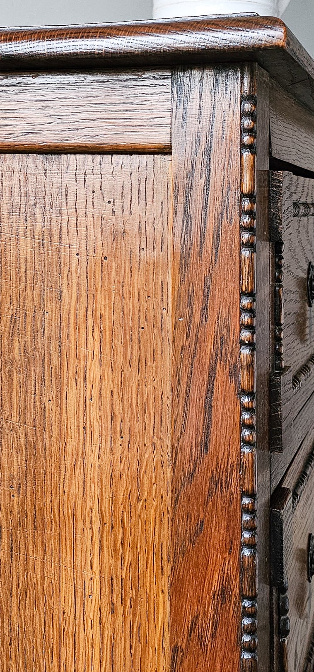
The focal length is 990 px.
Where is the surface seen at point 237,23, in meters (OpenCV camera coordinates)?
(0.05, -0.18, 0.56)

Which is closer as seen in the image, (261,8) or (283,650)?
(283,650)

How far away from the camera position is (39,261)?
25.7 inches

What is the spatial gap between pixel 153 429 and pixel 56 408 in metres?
0.07

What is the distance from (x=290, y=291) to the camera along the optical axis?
739 mm

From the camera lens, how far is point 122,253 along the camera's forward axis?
63 centimetres

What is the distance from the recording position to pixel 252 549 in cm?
61

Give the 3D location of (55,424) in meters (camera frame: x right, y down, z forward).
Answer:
(-0.07, 0.06, 0.65)

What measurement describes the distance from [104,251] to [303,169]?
11.7 inches

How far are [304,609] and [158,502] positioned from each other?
0.94ft

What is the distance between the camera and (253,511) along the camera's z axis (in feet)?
1.99

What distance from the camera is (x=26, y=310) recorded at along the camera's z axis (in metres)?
0.66

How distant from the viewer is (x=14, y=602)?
67 cm

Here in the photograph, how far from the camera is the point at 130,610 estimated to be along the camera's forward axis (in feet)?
2.10

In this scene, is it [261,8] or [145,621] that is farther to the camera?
[261,8]

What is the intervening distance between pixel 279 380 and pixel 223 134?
0.17 meters

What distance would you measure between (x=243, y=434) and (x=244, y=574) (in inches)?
3.4

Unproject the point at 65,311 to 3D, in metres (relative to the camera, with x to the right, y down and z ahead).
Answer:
(-0.06, -0.02, 0.65)

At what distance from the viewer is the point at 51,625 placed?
2.17ft

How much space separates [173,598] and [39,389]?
159 mm

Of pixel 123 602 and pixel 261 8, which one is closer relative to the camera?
pixel 123 602
